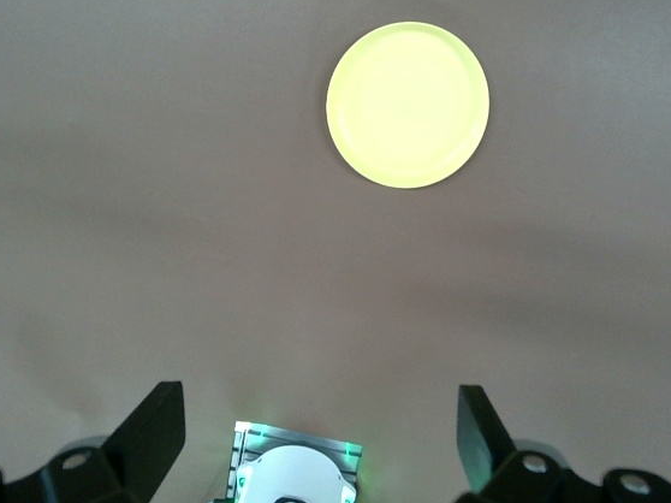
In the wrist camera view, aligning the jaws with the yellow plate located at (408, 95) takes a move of 75 mm right and 167 mm up.
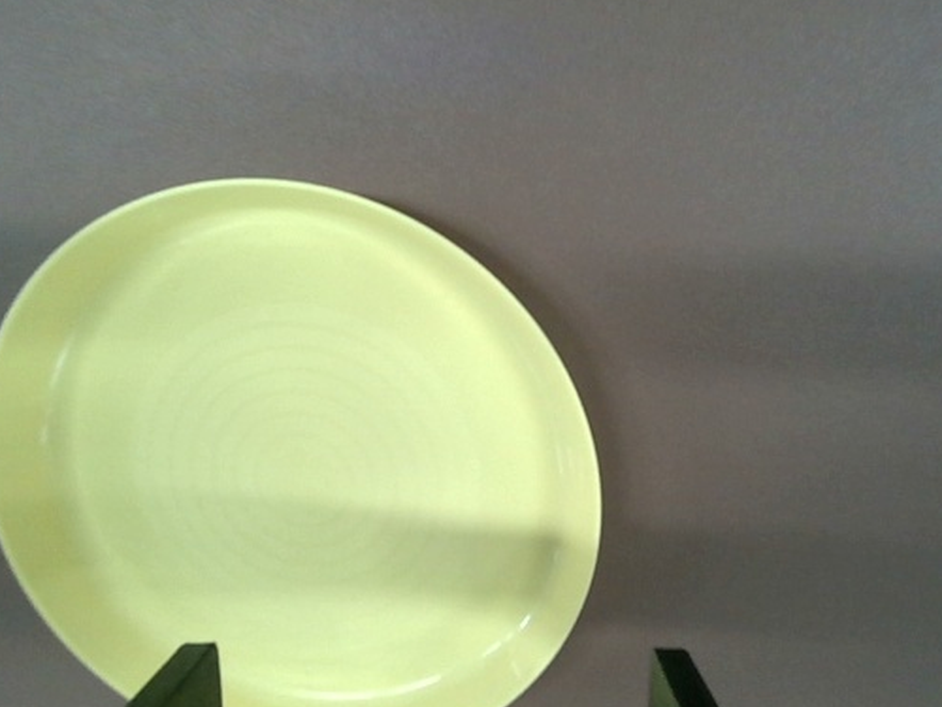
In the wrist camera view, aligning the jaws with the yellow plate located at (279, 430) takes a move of 53 mm left and 43 mm up.
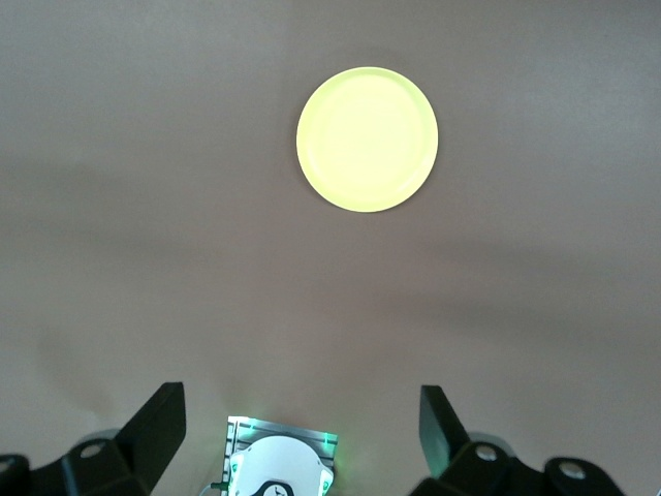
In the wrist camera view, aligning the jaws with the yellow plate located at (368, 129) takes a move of 61 mm right and 175 mm up.
